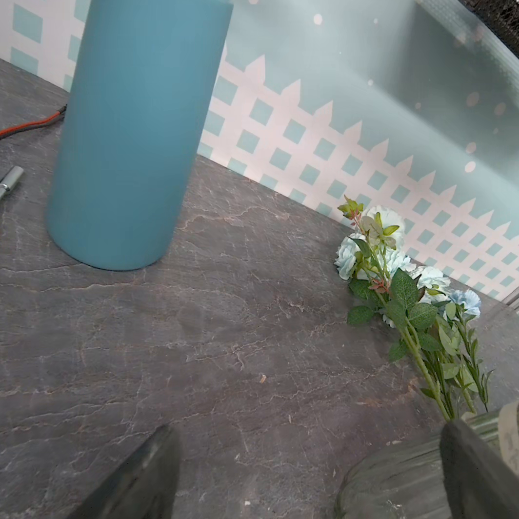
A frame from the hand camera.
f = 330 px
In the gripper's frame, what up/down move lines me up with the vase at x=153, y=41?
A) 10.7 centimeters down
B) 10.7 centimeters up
B)
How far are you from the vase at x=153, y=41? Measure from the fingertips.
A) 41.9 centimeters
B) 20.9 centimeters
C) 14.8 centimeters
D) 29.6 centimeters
B)
